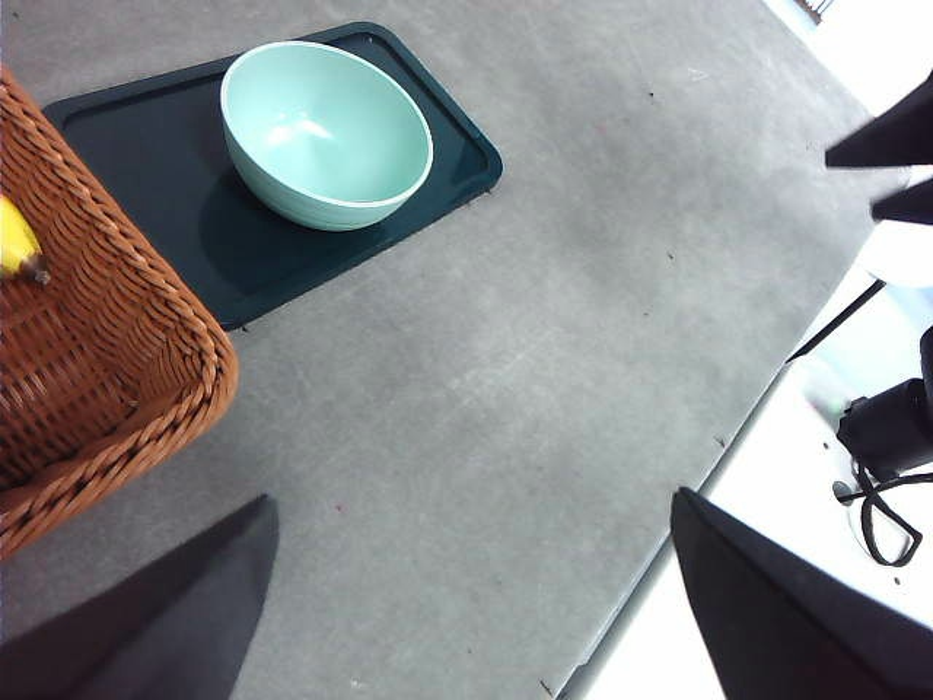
Input: If the gripper moves 400 millimeters forward, will its fingertips overshoot the wicker basket at (118,368)?
A) No
B) Yes
Output: B) Yes
Input: Given that the teal bowl at (328,139) won't move, must the wicker basket at (118,368) go left or right to reach it?
A) left
B) right
Output: B) right
Input: to line up with the banana, should the gripper go left or right?
A) right
B) left
Output: B) left
Input: quick depth q: does the banana need to go farther from the cam or closer to the cam to get to the teal bowl at (328,139)?
A) closer
B) farther
Output: B) farther
Input: To put the teal bowl at (328,139) at the wicker basket at (118,368), which way in the frame must it move? Select up or down.
A) down
B) up
Output: A) down
